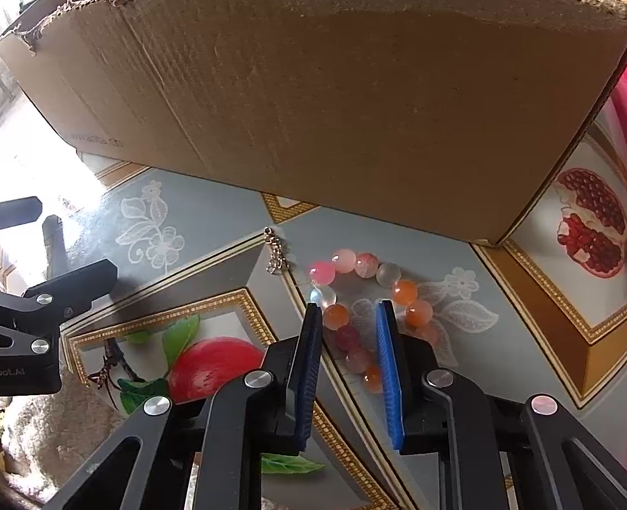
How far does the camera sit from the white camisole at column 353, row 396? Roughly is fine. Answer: I'd need a view that shows the white camisole, and this one doesn't.
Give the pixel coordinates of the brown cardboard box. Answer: column 333, row 90
